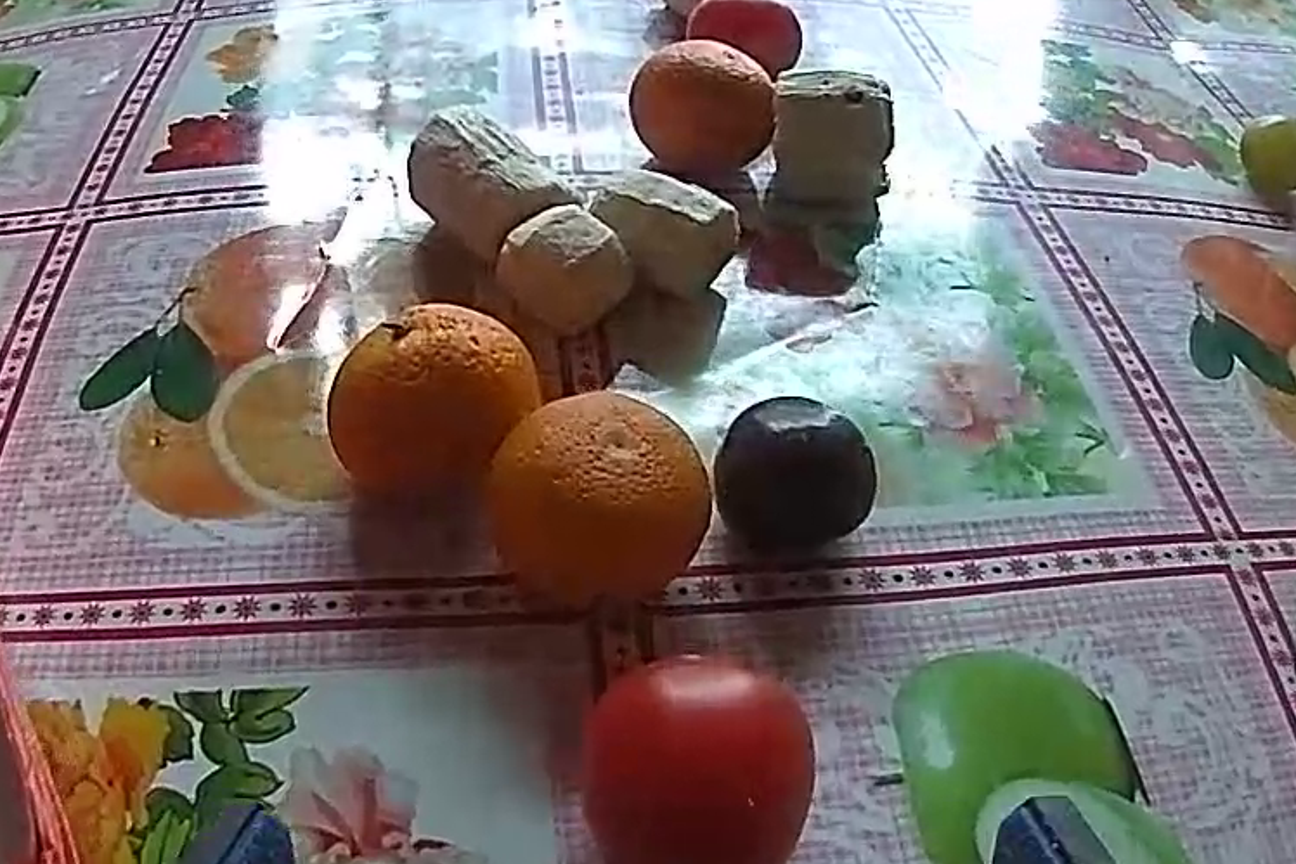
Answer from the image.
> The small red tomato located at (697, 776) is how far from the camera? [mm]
128 mm, roughly.
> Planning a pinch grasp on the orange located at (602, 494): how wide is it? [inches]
Close to 1.3 in.
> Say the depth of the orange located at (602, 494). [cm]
That's 15.6 cm.
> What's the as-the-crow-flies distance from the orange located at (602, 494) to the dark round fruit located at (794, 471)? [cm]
It's about 3.4 cm.
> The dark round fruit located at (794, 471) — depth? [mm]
Depth: 172 mm.
